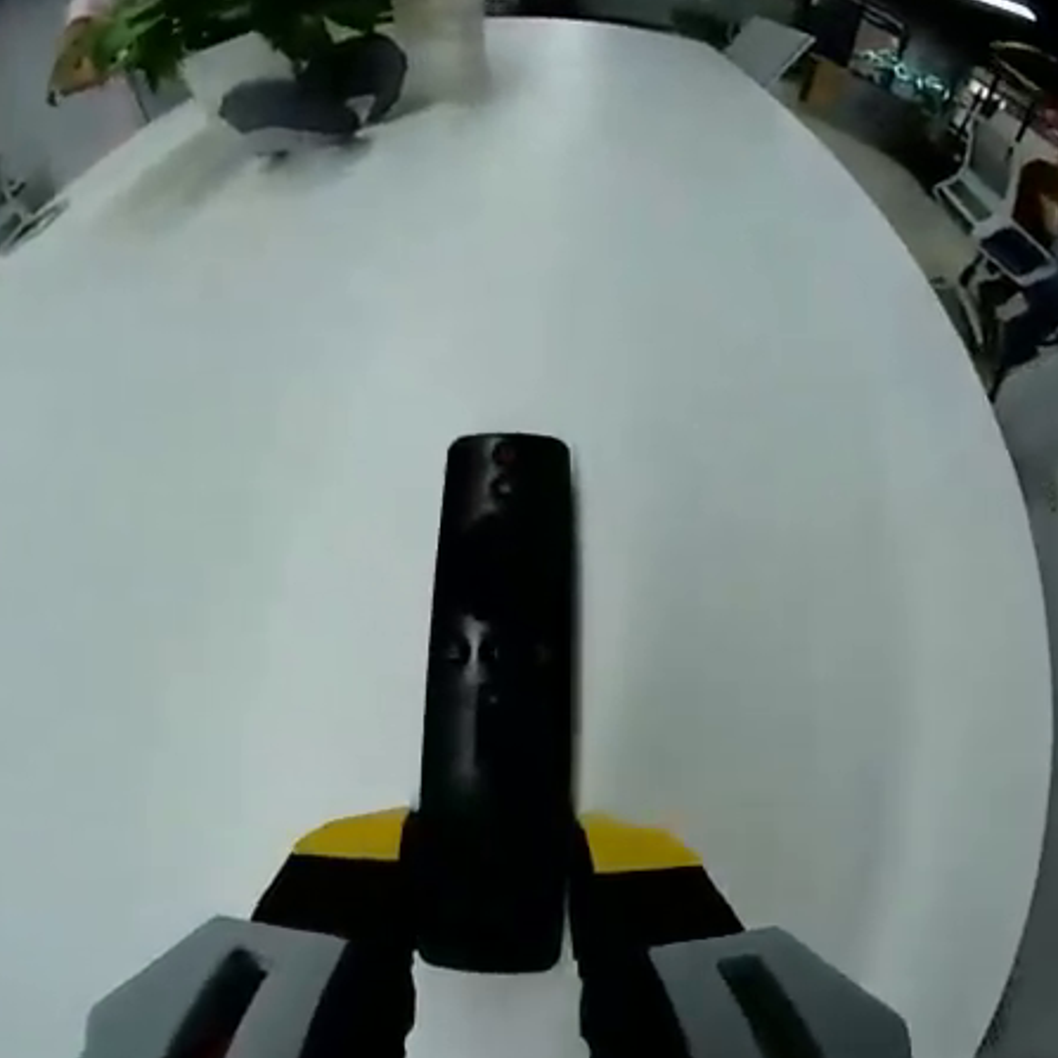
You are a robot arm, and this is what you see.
Operator: Guess how far the long black remote control is from the lens.
Robot: approximately 10.3 centimeters
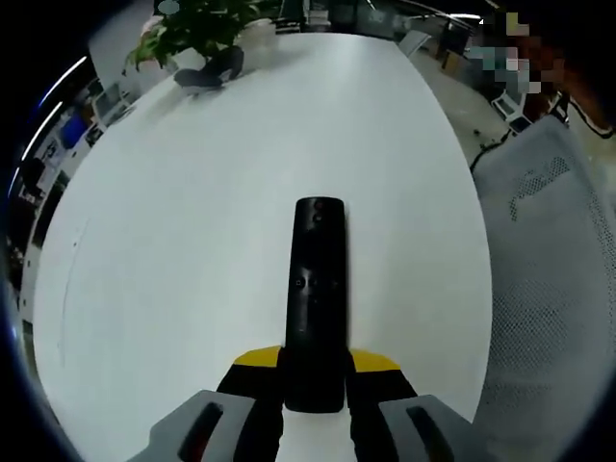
Operator: Guess how far the long black remote control is from the lens.
Robot: approximately 10.5 centimeters
